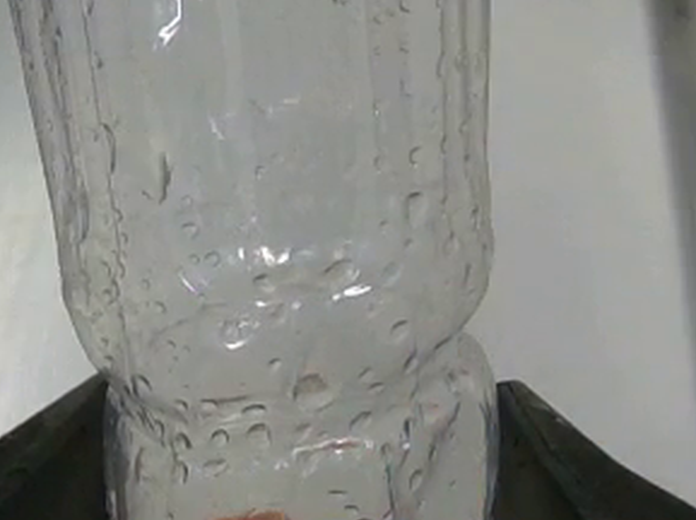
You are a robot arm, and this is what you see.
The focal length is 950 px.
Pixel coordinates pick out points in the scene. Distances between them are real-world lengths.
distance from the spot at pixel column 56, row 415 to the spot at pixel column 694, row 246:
71.1 centimetres
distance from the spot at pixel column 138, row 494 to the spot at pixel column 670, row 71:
78.1 centimetres
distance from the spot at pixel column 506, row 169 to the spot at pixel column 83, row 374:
34.6 centimetres
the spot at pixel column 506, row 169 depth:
69.2 centimetres
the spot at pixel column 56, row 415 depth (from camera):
12.4 centimetres
